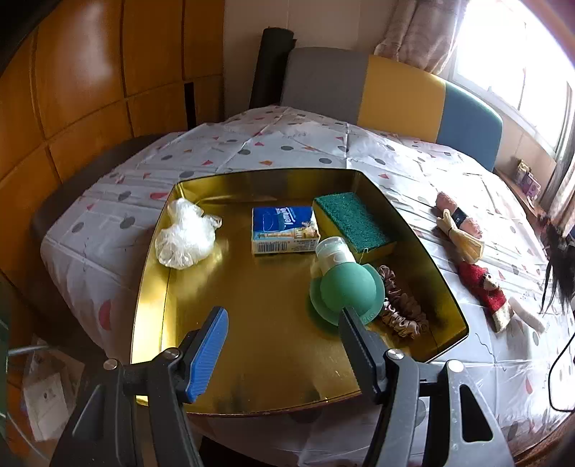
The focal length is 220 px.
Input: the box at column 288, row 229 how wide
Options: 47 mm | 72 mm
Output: 72 mm
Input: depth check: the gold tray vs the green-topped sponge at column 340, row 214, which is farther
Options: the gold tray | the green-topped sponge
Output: the green-topped sponge
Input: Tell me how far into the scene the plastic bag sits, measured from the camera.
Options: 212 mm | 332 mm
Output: 212 mm
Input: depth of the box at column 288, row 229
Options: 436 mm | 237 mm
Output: 237 mm
